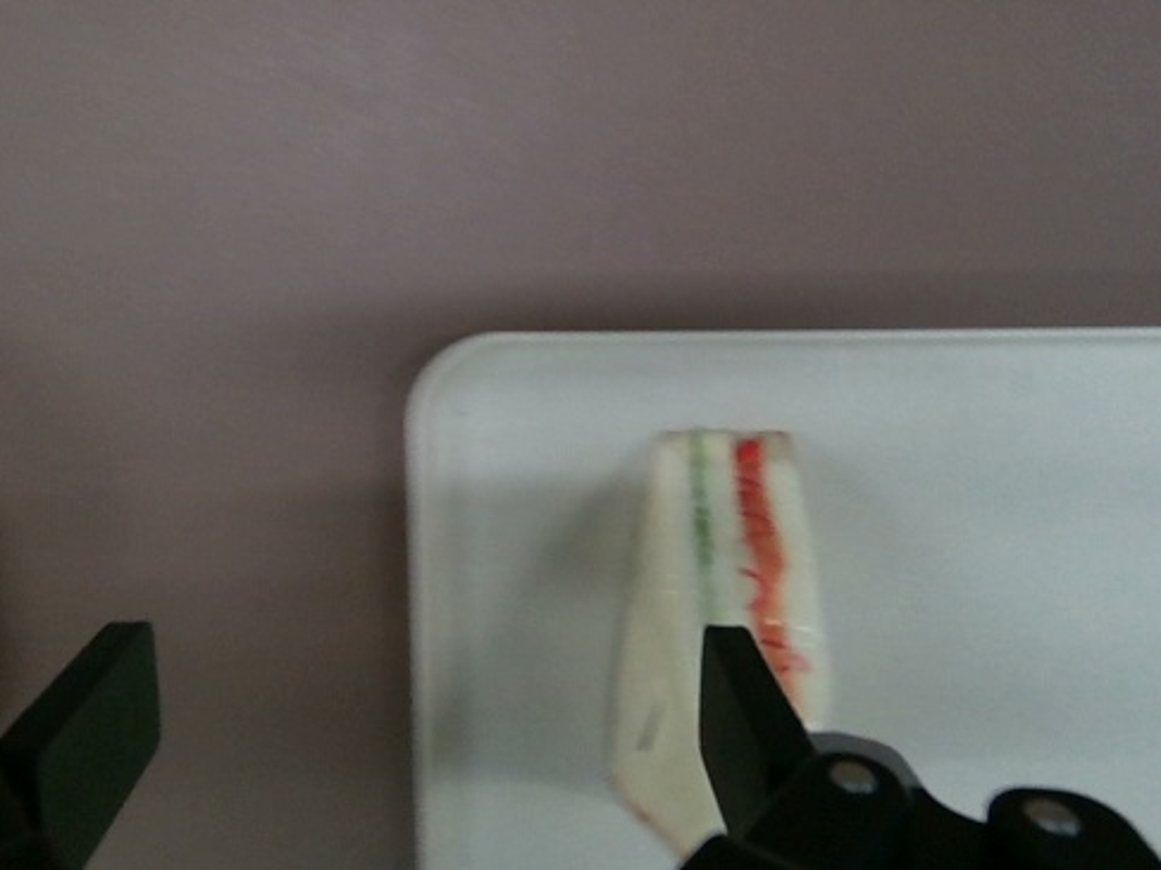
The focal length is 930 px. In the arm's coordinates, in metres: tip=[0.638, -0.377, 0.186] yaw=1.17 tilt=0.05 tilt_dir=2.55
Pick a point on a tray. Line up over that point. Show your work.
Tray: pixel (1035, 499)
Where the gripper would land: (464, 424)
Offset right in the picture ~ 0.217 m
Offset up in the picture ~ -0.033 m
Picture right, in the arm's axes = (cos(yaw), sin(yaw)) = (cos(1.17), sin(1.17)) = (0.390, 0.921)
Picture up, in the arm's axes = (-sin(yaw), cos(yaw)) = (-0.921, 0.390)
Move = offset right * picture right + offset up * picture up = 0.217 * (0.390, 0.921) + (-0.033) * (-0.921, 0.390) = (0.115, 0.187) m
New position = tip + move = (0.638, -0.377) + (0.115, 0.187) = (0.753, -0.190) m
Distance to move = sqrt(0.115**2 + 0.187**2) = 0.220 m
Lined up before moving (within 0.02 m)? 0.220 >= 0.02, so no
